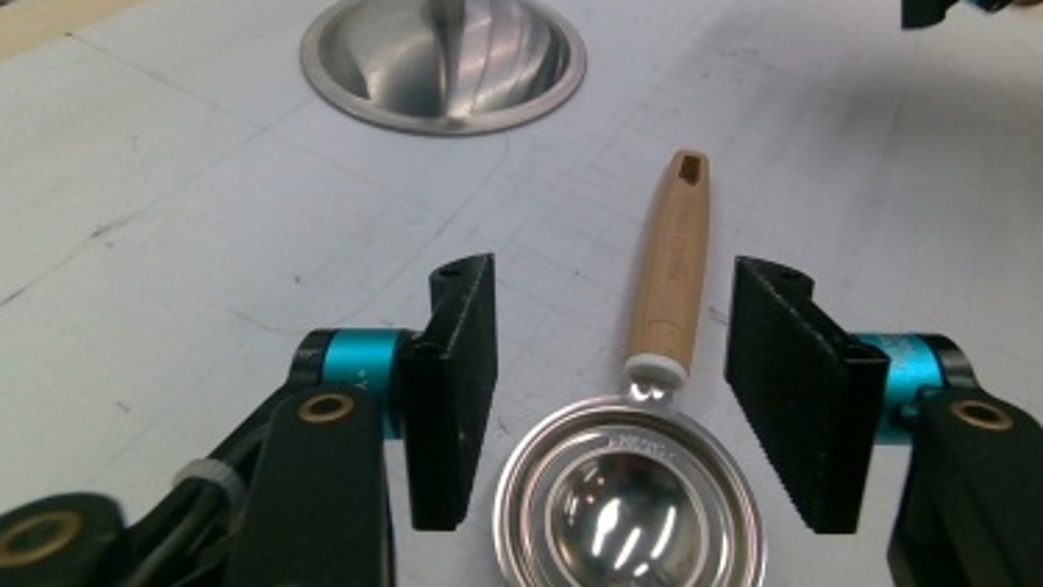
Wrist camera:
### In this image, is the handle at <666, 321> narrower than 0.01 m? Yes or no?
No.

